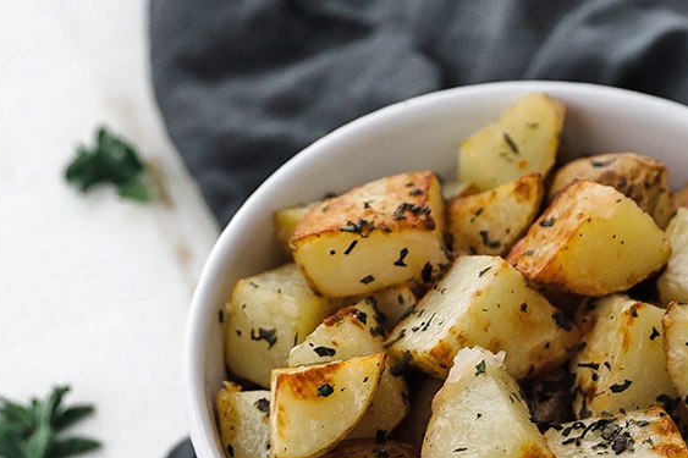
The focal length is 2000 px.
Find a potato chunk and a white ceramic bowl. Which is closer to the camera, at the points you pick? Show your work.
Potato chunk: at (485, 321), depth ≈ 41.6 cm
White ceramic bowl: at (585, 130), depth ≈ 48.3 cm
Comparison: 41.6 < 48.3
Answer: potato chunk
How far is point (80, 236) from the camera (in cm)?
53.6
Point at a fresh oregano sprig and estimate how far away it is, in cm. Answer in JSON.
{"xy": [36, 450], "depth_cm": 49.4}
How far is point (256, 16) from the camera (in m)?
0.55
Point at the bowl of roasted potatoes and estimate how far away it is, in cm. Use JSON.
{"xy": [551, 393], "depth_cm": 43.4}
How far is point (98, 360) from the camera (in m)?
0.52
